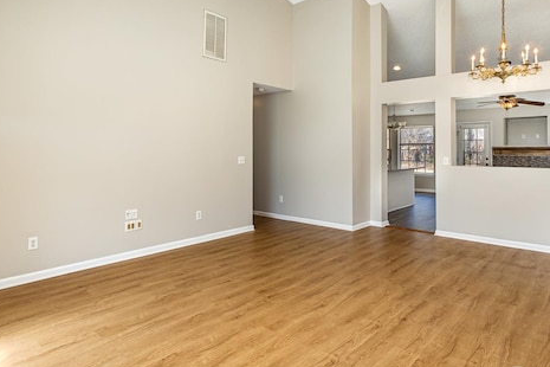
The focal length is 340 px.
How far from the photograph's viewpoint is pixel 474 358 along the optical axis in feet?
6.93

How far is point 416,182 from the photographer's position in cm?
1084

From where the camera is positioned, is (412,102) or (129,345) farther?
(412,102)

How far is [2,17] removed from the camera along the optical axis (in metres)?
3.32

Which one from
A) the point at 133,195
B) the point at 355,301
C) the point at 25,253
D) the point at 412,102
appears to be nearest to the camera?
the point at 355,301

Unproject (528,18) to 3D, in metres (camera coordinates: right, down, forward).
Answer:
(4.15, -2.70, 5.05)

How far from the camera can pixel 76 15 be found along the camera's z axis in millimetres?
3726

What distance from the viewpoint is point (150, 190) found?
4.45 m

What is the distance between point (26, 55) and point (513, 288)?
5236mm

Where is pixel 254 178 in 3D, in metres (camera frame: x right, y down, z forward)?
(-0.38, -0.13, 7.04)

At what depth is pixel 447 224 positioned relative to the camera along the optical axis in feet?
16.6

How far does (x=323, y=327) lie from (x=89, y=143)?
3.14m

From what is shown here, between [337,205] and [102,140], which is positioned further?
[337,205]

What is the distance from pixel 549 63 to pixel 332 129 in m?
3.09

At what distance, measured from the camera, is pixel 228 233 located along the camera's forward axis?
17.5 ft

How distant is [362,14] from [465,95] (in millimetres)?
2224

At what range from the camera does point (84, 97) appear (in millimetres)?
3850

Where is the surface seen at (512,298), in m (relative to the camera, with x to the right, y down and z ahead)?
(2.12, 1.02, 2.92)

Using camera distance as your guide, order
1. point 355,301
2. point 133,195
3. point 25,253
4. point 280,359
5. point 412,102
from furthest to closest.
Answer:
1. point 412,102
2. point 133,195
3. point 25,253
4. point 355,301
5. point 280,359

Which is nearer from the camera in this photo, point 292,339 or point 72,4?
point 292,339

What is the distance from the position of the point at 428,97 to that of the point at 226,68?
3.18m

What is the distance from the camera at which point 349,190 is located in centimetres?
551

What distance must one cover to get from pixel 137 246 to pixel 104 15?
2.73 metres
